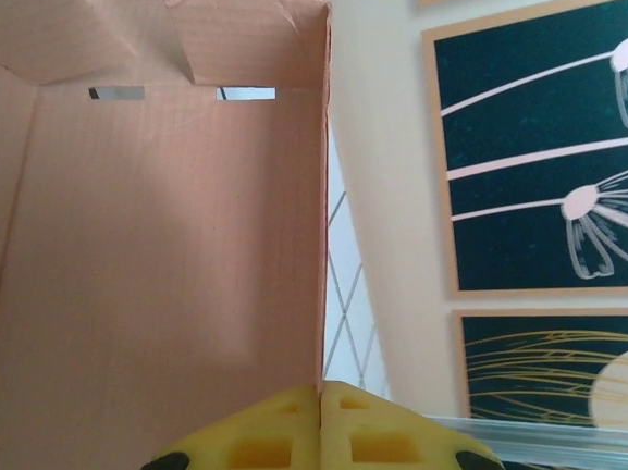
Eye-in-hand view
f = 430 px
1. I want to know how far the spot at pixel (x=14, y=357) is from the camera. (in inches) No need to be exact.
~6 in
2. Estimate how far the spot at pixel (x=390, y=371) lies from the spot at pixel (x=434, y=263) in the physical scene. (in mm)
~195 mm
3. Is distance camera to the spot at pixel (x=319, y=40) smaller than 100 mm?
nope
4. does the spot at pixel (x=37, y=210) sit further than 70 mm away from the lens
yep
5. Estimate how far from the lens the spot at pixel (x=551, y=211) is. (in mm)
~483 mm
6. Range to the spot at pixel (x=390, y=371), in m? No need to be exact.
~0.64 m
